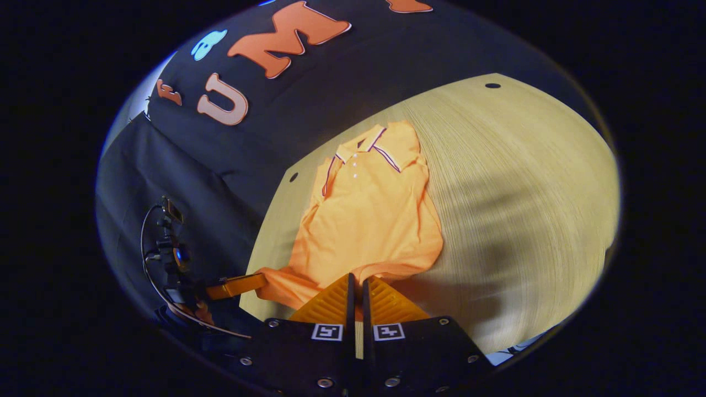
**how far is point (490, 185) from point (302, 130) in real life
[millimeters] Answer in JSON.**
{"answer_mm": 689}

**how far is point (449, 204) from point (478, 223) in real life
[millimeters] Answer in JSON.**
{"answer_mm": 54}

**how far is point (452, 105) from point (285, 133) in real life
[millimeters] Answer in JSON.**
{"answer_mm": 637}

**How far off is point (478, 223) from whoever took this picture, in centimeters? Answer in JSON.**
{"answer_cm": 17.7}

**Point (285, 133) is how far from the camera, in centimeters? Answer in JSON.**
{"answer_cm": 66.6}

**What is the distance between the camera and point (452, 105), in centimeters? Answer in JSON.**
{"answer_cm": 34.4}

